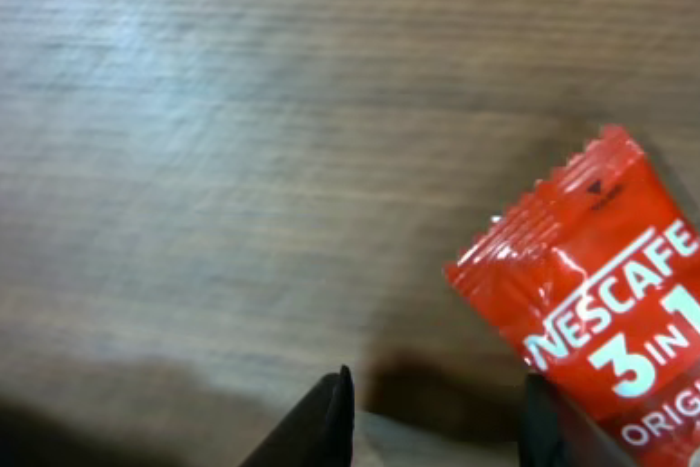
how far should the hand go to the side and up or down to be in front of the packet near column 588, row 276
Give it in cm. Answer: Right by 2.1cm, up by 2.6cm.
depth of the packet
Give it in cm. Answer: Around 8.1cm.
